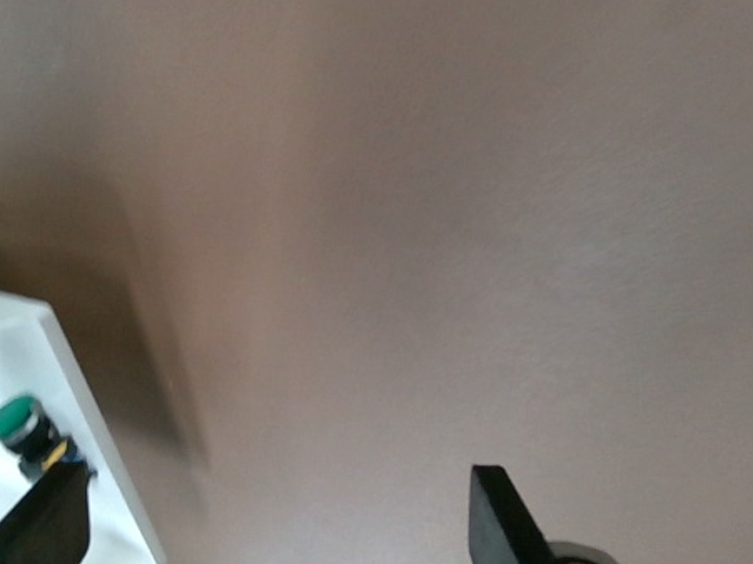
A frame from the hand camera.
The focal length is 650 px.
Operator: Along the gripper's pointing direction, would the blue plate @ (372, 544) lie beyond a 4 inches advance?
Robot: I don't see any blue plate in this image.
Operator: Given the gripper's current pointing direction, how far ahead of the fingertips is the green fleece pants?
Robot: I can't see the green fleece pants here.
Operator: Distance of the button from the lens?
Robot: The depth is 17.3 inches.
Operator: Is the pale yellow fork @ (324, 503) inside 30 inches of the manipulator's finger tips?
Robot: I can't spot any pale yellow fork.
